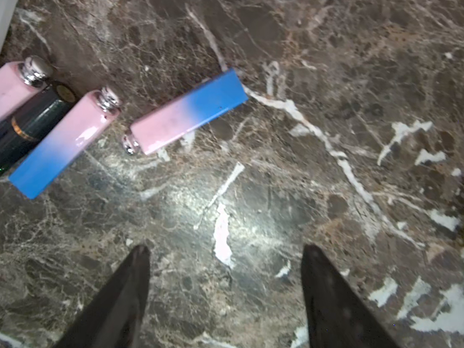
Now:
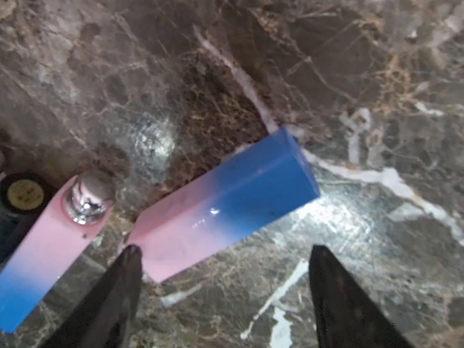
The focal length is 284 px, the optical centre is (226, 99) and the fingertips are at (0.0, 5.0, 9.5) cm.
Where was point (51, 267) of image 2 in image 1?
[76, 141]
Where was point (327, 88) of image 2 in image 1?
[256, 47]
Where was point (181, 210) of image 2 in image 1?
[167, 106]
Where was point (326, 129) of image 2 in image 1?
[255, 72]
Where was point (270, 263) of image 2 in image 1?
[218, 165]
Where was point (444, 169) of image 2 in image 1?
[319, 102]
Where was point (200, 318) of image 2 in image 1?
[165, 211]
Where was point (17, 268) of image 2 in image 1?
[52, 141]
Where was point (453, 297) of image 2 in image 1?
[329, 195]
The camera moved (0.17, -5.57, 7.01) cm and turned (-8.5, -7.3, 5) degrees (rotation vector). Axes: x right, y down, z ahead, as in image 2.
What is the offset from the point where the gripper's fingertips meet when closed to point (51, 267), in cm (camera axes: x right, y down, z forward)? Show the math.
Match in image 1: (76, 141)
Lens distortion: small
Corrected for the turn = (76, 141) rotated by (8.5, 7.3, -5) degrees = (123, 108)
Parallax in y = 108 − 267 = -159 px
Pixels from centre = 108 − 99 = 9 px
Depth = (focal length × move down − pixels from centre × move ahead) ÷ parallax = (284 × (-5.57) − 9 × 7.01) ÷ (-159) = (-1581.88 − 63.09) ÷ (-159) = -1644.97 ÷ (-159) = 10.3 cm
Right of the camera ≈ -6.3 cm
Down from the camera ≈ 5.7 cm
Offset = (right, down, depth) − fingertips = (-6.3, 5.7, 10.3) − (0.0, 5.0, 9.5) = (-6.3, 0.7, 0.8) cm
Would closing now pinch that exact spot? no
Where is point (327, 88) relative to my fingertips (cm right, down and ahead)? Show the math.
Match in image 1: (256, 47)
Lens distortion: small
Corrected for the turn = (256, 47) rotated by (8.5, 7.3, -5) degrees = (288, -4)
Parallax in y = -4 − 88 = -92 px
Pixels from centre = -4 − 99 = -103 px
Depth = (focal length × move down − pixels from centre × move ahead) ÷ parallax = (284 × (-5.57) − (-103) × 7.01) ÷ (-92) = (-1581.88 − (-722.03)) ÷ (-92) = -859.85 ÷ (-92) = 9.3 cm
Right of the camera = (x − centre x) × depth ÷ focal length = (327 − 226) × 9.3 ÷ 284 = 3.3 cm
Down from the camera = (y − centre y) × depth ÷ focal length = (88 − 99) × 9.3 ÷ 284 = -0.4 cm
Offset = (right, down, depth) − fingertips = (3.3, -0.4, 9.3) − (0.0, 5.0, 9.5) = (3.3, -5.4, -0.2) cm
Would closing now pinch that exact spot? no
